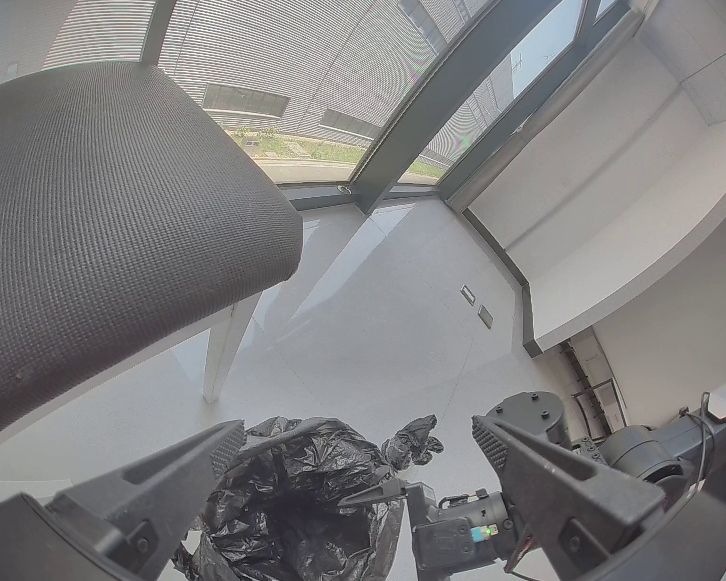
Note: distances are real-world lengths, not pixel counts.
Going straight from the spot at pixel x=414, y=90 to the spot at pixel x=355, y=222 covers 63.3 centimeters.
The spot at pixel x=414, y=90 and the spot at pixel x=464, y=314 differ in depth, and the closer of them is the spot at pixel x=414, y=90.
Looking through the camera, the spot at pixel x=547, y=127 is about 181.1 centimeters away.
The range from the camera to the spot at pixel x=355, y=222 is 109.9 centimeters.
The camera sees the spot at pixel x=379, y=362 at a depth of 72.2 centimeters.
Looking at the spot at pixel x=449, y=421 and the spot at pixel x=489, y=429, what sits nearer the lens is the spot at pixel x=489, y=429.
